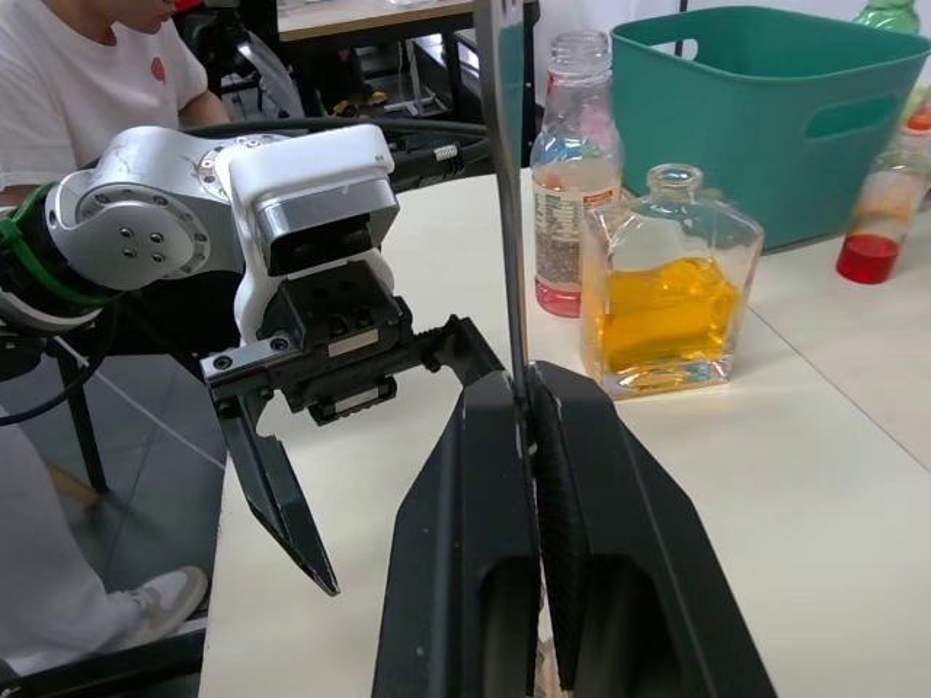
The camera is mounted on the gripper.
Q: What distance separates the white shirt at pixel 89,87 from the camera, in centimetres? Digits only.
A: 84.9
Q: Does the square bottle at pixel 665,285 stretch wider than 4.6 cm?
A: yes
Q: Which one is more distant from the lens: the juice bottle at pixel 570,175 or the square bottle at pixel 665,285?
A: juice bottle
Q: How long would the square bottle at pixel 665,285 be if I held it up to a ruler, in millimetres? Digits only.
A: 143
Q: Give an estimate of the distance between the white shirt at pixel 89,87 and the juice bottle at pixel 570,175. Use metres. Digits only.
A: 0.830
